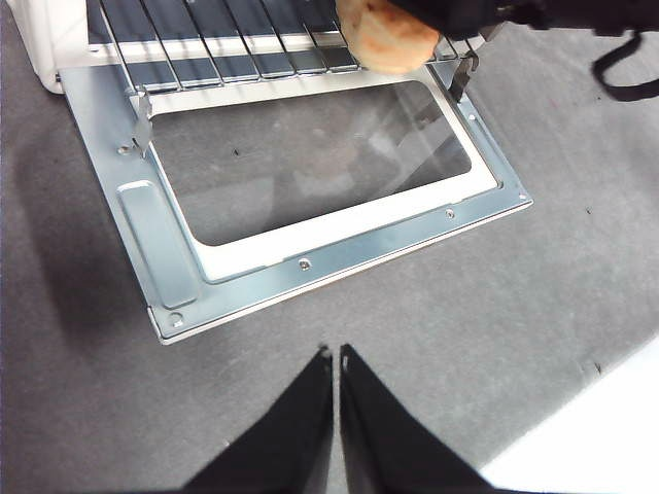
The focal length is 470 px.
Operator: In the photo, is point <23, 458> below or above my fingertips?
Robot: Below.
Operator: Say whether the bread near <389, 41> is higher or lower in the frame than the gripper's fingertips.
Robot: Higher.
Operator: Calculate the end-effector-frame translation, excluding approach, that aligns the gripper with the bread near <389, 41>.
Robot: Right by 3.1 centimetres, up by 8.9 centimetres.
